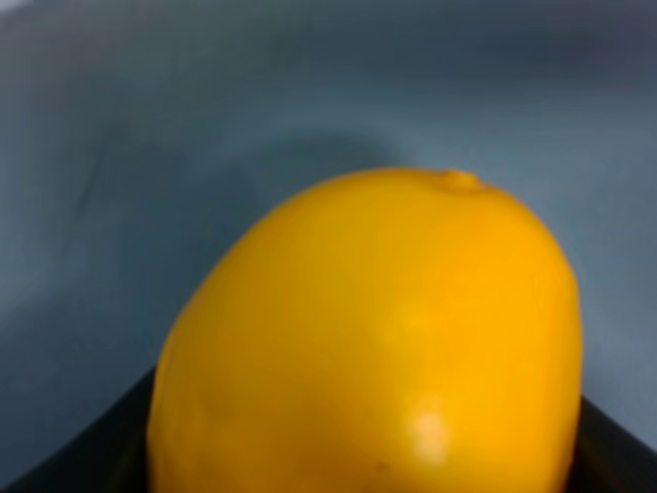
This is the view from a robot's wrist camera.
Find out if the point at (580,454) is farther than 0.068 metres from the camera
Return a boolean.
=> true
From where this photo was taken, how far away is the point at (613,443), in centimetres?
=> 9.5 centimetres
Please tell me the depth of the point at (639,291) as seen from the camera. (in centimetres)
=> 15.5 centimetres
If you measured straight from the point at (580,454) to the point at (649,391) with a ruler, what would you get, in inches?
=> 2.2 inches
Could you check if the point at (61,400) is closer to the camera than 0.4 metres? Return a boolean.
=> true
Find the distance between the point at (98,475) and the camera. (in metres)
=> 0.094 metres
